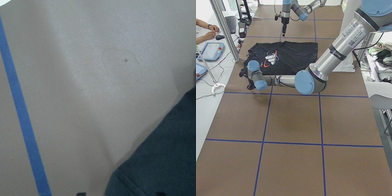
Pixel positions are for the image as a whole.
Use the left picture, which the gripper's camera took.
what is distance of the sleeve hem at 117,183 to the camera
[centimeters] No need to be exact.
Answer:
17 centimeters.
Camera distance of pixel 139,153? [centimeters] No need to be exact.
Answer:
18 centimeters.
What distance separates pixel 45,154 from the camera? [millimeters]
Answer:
178 millimeters.
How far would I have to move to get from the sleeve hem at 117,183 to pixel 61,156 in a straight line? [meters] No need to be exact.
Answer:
0.06 meters.
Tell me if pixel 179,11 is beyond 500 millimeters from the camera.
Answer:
No.
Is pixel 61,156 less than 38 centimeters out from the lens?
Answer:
Yes.
